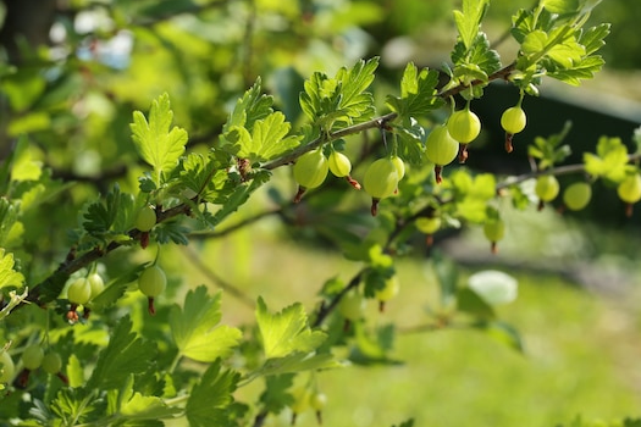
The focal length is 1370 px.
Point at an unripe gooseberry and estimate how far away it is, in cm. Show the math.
Position in the image: (441, 149)
Opposite edges: (438, 182), (442, 126)
Apparent span = √((442 - 438)² + (182 - 126)²) = 56 px
Actual span ≈ 1.6 cm
Depth = focal length · actual span / apparent span = 1370 · 1.6 / 56 = 39.1 cm
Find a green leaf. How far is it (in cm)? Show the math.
Position in the image: (159, 137)
Opposite edges: (152, 103), (165, 171)
Apparent span = √((165 - 152)² + (171 - 103)²) = 69 px
Actual span ≈ 2.0 cm
Depth = focal length · actual span / apparent span = 1370 · 2.0 / 69 = 39.7 cm
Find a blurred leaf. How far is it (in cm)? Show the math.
Position in the image: (202, 327)
Opposite edges: (186, 294), (219, 358)
Apparent span = √((219 - 186)² + (358 - 294)²) = 72 px
Actual span ≈ 2.3 cm
Depth = focal length · actual span / apparent span = 1370 · 2.3 / 72 = 43.8 cm
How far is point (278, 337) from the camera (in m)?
0.435
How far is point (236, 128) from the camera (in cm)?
38.0
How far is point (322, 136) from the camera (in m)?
0.391
